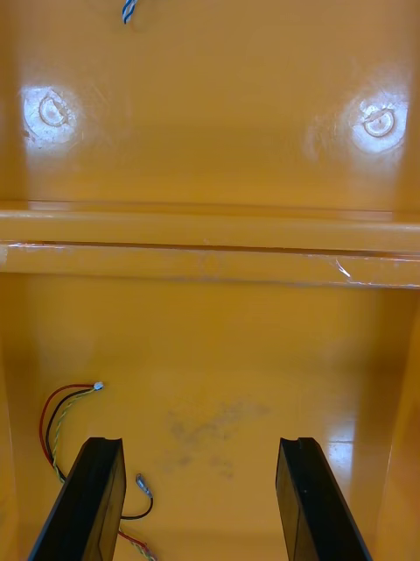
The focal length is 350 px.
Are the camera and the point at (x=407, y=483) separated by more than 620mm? No
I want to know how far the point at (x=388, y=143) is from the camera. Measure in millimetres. 220mm
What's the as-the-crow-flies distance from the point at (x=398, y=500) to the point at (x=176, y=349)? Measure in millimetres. 207mm
